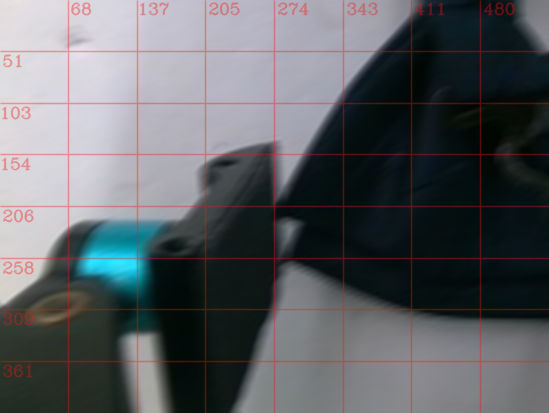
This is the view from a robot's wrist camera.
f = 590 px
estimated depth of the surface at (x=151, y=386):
128 millimetres
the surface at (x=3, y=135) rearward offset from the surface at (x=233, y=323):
63 millimetres
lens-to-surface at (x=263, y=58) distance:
118 millimetres
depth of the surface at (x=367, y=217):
105 millimetres
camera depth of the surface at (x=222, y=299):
75 millimetres
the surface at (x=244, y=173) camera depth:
90 millimetres
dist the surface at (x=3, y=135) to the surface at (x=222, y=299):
89 millimetres
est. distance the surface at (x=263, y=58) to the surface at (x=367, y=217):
38 millimetres
